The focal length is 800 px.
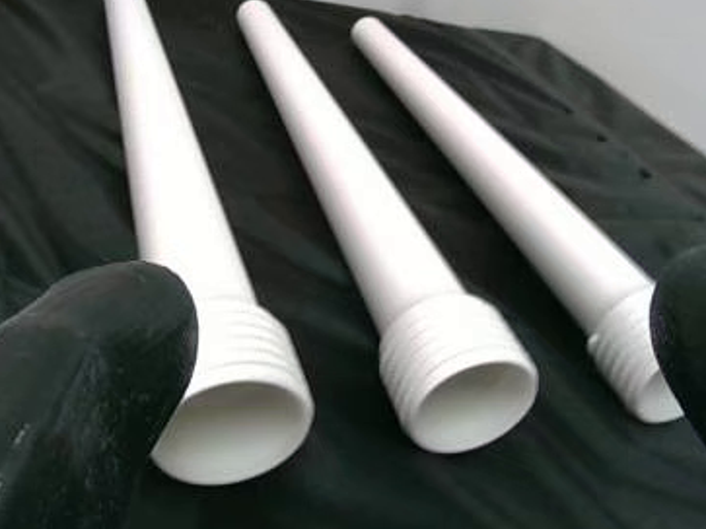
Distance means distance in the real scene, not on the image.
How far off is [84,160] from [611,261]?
0.775 feet

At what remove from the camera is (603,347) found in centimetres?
32.4

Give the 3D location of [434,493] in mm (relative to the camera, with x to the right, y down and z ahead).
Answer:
(26, 72, 250)

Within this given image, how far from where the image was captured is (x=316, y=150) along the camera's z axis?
379mm

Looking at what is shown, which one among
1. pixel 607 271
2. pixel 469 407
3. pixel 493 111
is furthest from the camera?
pixel 493 111

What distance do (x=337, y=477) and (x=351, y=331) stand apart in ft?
0.241

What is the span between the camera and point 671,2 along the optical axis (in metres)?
0.798

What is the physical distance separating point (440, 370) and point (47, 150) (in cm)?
20.5

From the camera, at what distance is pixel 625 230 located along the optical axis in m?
0.457

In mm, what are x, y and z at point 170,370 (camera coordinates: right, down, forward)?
(-20, 12, 90)

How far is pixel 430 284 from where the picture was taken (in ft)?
0.935

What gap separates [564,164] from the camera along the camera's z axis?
51.6 centimetres

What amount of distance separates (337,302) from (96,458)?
0.249 m

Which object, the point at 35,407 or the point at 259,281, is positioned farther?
the point at 259,281

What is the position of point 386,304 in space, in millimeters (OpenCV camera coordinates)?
(13, 14, 293)

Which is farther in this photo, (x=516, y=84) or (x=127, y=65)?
(x=516, y=84)

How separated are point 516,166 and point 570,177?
0.334ft

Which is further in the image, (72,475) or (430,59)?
(430,59)

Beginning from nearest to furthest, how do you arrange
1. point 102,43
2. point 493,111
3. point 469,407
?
point 469,407 → point 102,43 → point 493,111

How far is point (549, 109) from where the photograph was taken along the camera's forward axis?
599 mm

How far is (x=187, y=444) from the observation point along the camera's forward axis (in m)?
0.226

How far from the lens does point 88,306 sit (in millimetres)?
80

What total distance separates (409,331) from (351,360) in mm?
32
